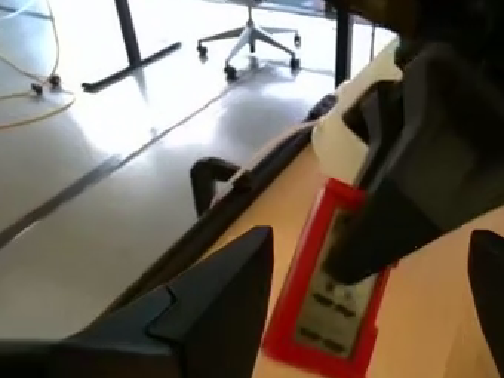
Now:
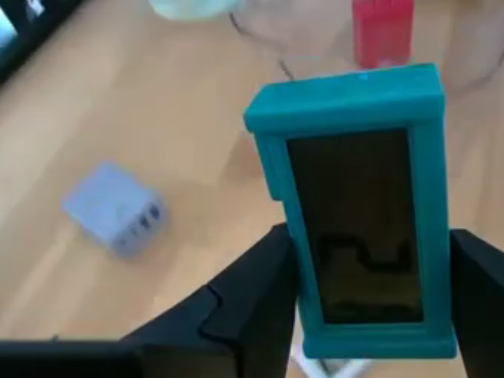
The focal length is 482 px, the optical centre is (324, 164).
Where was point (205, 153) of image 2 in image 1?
out of view
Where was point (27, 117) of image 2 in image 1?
hidden
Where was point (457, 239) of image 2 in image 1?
on the gripper
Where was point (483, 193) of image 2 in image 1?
out of view
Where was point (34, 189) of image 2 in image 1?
out of view
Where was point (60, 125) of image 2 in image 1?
hidden
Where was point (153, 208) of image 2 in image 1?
out of view
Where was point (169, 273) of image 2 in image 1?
out of view
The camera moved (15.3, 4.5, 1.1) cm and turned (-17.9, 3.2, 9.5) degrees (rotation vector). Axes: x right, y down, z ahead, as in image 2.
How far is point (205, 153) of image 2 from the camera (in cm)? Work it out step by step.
Same point in image 1: out of view, so can't triangulate
Depth by eye ≈ 37.6 cm
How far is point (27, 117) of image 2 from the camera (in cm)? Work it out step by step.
Same point in image 1: hidden, so can't triangulate
Depth by eye ≈ 41.4 cm
